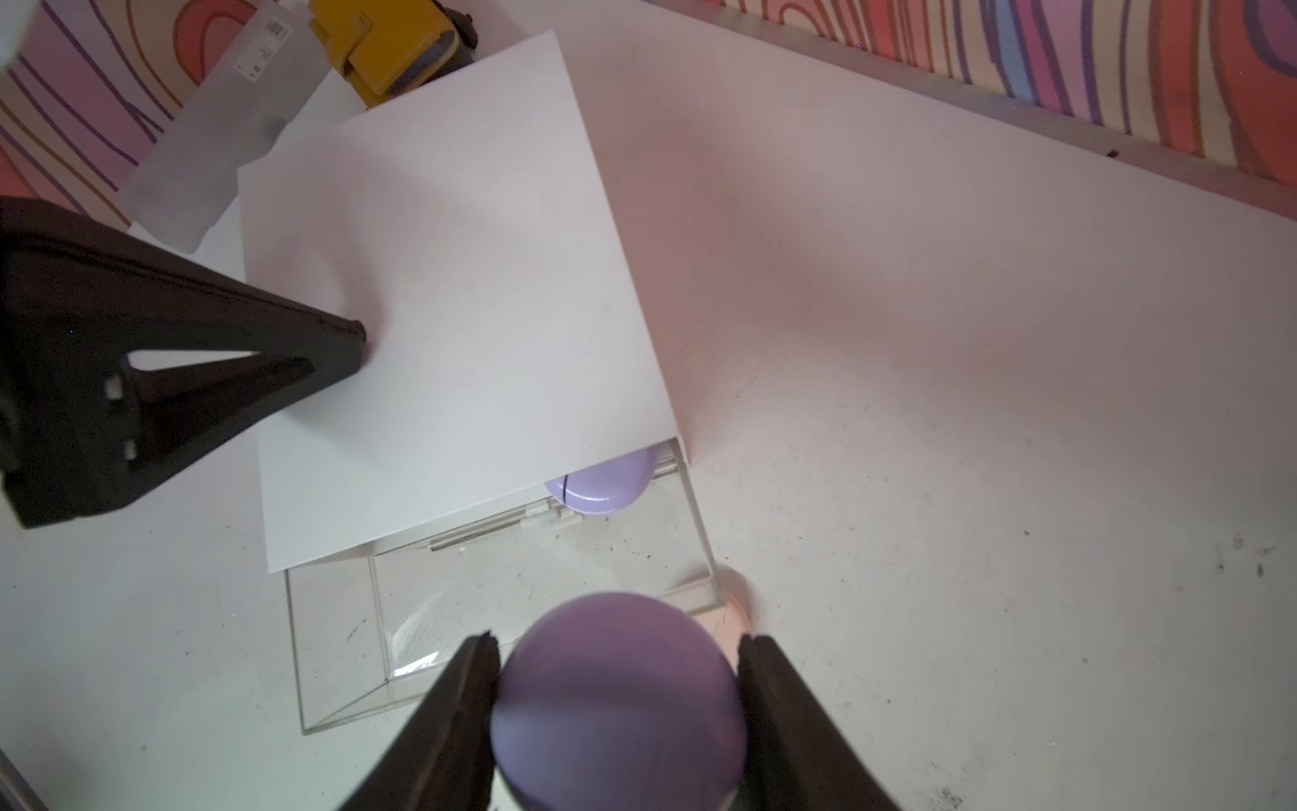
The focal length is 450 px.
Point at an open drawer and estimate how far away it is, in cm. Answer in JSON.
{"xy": [492, 582], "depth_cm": 29.5}
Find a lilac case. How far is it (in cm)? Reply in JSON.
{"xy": [617, 709], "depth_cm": 7.9}
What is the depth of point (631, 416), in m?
0.159
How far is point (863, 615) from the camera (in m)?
0.259
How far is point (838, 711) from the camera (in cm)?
25.2
